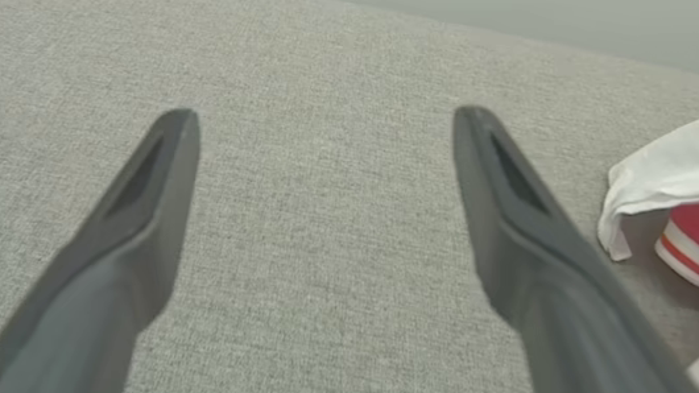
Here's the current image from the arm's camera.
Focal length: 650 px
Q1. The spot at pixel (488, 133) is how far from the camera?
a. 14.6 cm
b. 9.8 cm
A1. b

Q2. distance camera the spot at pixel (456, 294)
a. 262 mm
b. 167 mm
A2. a

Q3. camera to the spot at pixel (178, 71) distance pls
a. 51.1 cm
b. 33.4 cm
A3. b

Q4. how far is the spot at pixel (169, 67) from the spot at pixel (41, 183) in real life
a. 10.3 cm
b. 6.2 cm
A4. a

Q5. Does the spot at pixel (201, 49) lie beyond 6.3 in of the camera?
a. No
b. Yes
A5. b

